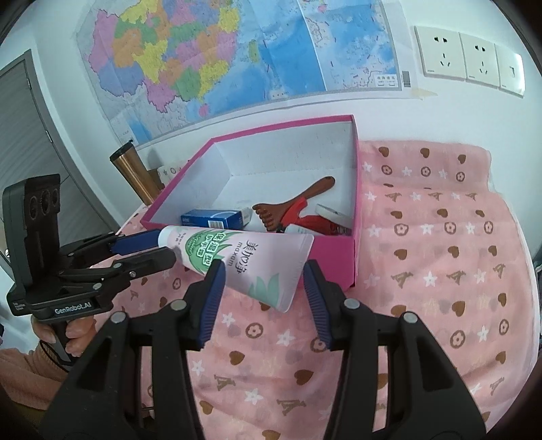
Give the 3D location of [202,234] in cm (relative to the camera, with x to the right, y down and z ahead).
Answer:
(-4.7, 1.8, 16.0)

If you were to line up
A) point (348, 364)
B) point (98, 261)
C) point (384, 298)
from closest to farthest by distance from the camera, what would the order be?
point (348, 364), point (98, 261), point (384, 298)

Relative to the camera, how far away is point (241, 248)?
0.135m

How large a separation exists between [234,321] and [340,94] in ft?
1.240

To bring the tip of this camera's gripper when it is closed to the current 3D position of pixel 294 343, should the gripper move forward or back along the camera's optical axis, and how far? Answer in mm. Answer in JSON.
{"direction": "forward", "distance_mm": 57}

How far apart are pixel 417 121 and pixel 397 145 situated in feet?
0.207

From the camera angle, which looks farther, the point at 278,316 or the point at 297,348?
the point at 278,316

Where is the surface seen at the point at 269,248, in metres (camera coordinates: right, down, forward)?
(0.004, 0.022, 0.127)

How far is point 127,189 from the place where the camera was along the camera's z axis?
0.967m

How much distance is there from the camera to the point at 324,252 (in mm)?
165

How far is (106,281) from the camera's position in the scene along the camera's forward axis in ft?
0.349

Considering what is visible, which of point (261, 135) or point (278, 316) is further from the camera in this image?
point (261, 135)

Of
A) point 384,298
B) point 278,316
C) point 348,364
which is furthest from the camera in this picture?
point 278,316

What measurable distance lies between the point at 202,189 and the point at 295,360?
1.111ft

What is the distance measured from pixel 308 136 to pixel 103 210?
1523mm

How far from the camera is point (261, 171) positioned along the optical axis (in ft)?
1.449

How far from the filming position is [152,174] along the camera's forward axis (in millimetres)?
630

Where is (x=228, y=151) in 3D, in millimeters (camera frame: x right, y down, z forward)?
(-74, -131, 429)

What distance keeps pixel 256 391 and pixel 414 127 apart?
43.9 centimetres

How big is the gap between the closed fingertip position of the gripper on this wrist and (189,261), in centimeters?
6.3

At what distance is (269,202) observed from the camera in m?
0.368

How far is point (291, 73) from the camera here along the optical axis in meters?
0.299

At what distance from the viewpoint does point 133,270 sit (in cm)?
12.8

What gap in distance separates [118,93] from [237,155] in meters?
0.494

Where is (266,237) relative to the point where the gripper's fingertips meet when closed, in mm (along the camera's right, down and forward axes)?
(1, -20, 6)

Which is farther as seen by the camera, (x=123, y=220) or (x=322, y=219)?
(x=123, y=220)

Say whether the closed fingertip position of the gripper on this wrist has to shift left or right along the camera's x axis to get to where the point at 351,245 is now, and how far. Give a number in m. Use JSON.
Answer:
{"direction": "right", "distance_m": 0.066}
